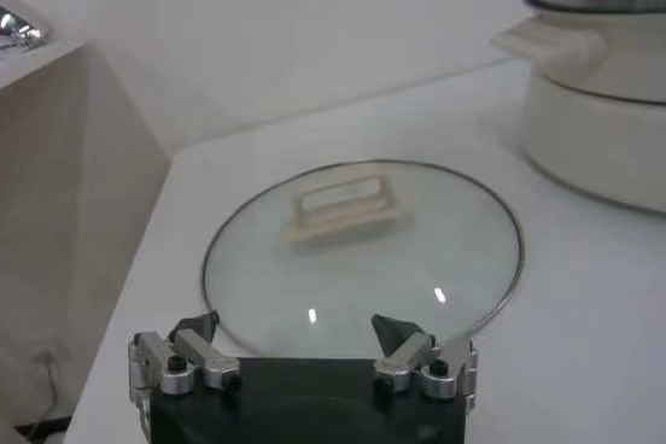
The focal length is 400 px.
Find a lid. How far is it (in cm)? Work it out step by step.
Pixel: (385, 238)
Endpoints: (205, 258), (521, 258)
Size in pixels = 521 - 205 = 316 px
Real size ~ 27.6 cm
Distance from the camera = focal length * real size / size in pixels = 400 * 27.6 / 316 = 34.9 cm
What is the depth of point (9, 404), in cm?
106.3
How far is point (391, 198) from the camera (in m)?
0.348
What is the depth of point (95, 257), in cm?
80.6
